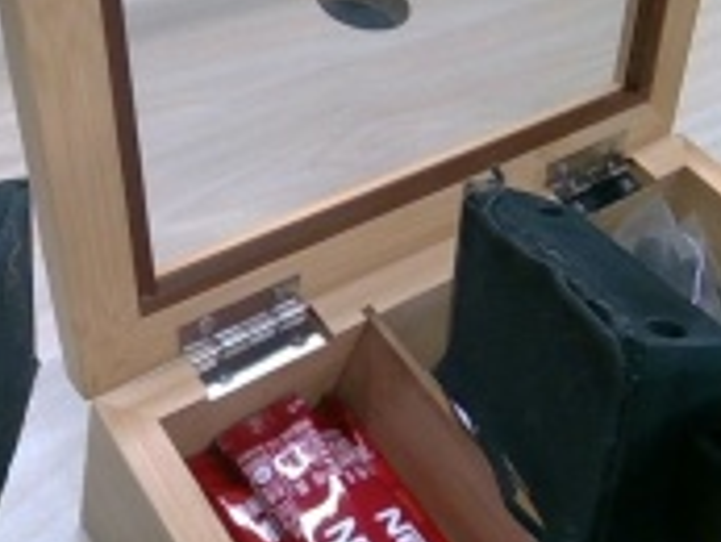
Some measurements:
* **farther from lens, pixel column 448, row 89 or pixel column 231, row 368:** pixel column 448, row 89
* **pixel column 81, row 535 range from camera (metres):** 0.27
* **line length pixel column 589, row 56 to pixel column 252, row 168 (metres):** 0.13
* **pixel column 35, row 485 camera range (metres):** 0.27
